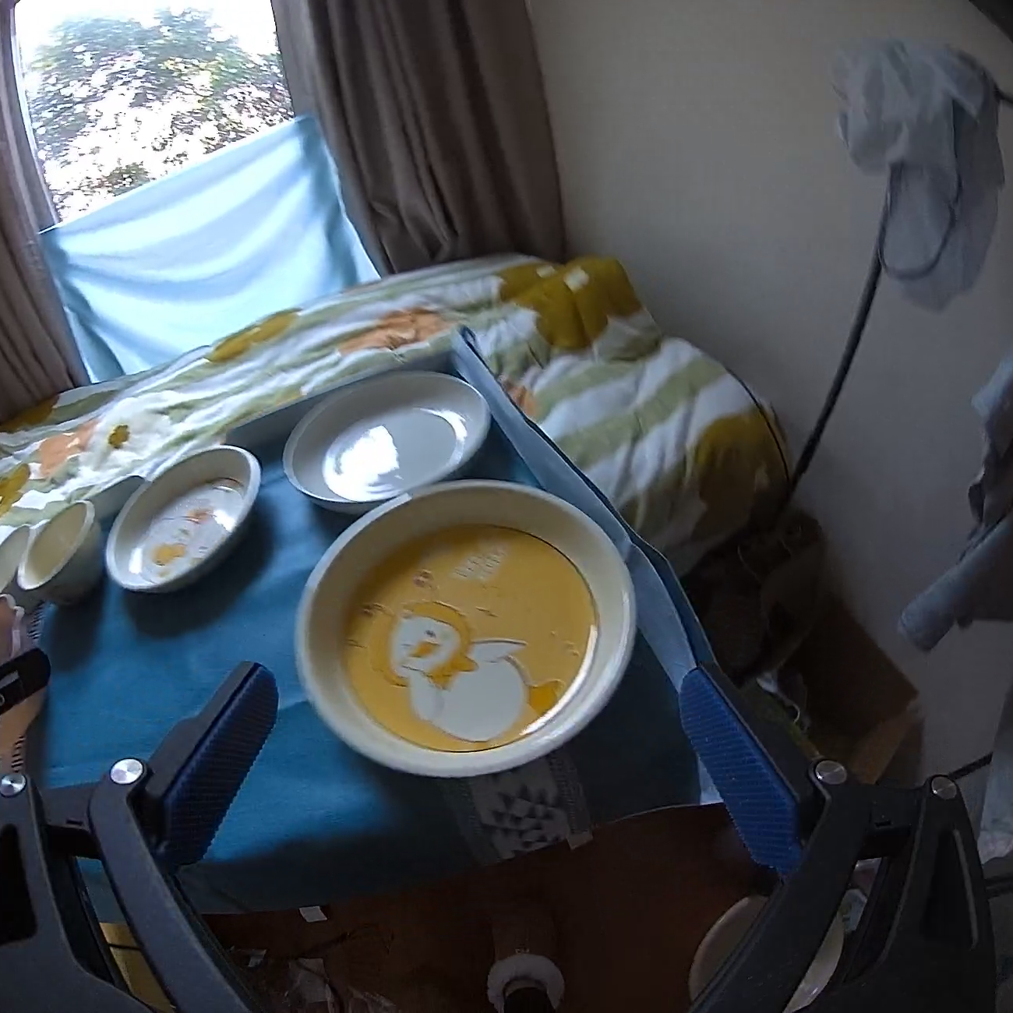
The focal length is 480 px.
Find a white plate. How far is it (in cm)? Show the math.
Pixel: (395, 434)
Edge pixels: (287, 476), (482, 398)
Size in pixels = √((482 - 287)² + (476 - 398)²) = 210 px
Actual size ≈ 18.2 cm
Depth = focal length · actual size / size in pixels = 480 · 18.2 / 210 = 41.6 cm
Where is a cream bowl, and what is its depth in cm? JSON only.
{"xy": [503, 504], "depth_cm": 29.6}
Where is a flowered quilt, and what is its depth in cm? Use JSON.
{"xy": [672, 437], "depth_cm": 61.3}
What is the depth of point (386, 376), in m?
0.446
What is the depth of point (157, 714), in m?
0.292
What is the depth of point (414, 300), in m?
1.006
